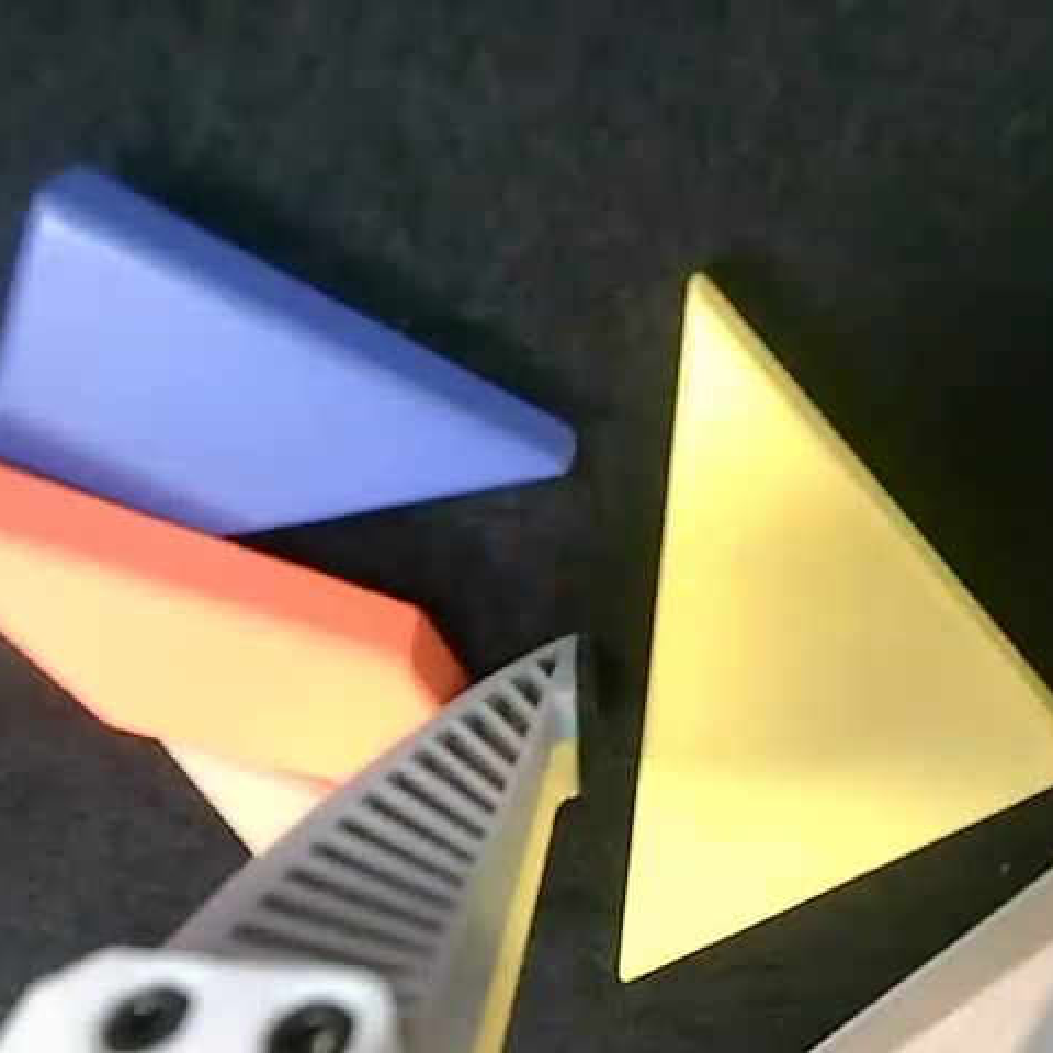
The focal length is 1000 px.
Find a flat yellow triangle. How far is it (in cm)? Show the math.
Pixel: (804, 657)
Opposite edges: (654, 626), (1027, 663)
Apparent size = sqrt((1027 - 654)**2 + (663 - 626)**2) = 375 px
True size ~ 3.9 cm
Distance from the camera = focal length * true size / apparent size = 1000 * 3.9 / 375 = 10.4 cm
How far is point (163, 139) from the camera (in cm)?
8.3
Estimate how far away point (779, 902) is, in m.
0.130
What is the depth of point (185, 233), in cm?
8.3
